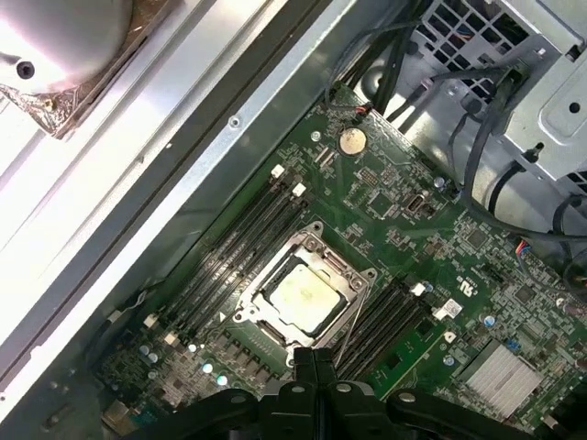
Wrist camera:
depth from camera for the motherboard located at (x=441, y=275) 0.284 m
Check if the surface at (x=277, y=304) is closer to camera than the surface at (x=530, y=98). no
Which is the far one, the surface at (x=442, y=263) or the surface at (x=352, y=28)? the surface at (x=442, y=263)
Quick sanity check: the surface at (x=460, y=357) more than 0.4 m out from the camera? no
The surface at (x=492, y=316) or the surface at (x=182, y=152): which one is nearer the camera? the surface at (x=182, y=152)
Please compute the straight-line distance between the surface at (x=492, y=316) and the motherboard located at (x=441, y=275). 0.049 m
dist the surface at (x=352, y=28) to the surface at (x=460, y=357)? 0.253 m
